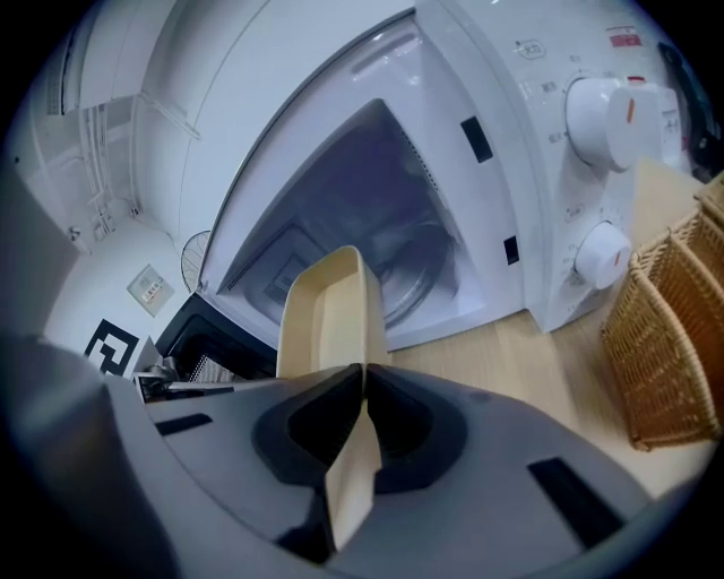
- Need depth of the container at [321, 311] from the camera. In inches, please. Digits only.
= 7.9
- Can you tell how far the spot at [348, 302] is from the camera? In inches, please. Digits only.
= 7.3
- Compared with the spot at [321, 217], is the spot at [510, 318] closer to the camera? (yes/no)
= yes
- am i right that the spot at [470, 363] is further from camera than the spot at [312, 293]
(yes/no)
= no
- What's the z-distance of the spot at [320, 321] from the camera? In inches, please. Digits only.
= 7.7
